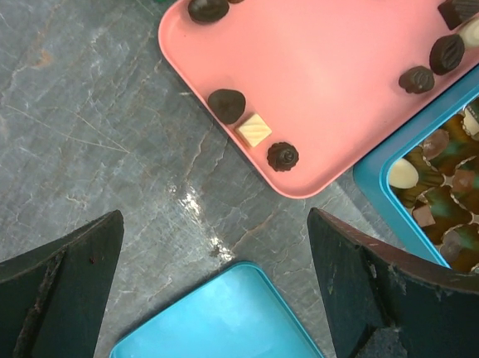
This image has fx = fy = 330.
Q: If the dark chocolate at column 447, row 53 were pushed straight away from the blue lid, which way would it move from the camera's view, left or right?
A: Right.
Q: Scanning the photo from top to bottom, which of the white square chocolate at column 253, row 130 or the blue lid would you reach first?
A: The white square chocolate.
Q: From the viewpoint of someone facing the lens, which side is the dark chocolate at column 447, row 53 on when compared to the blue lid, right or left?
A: Left.
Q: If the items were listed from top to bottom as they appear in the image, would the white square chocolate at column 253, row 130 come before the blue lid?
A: Yes.
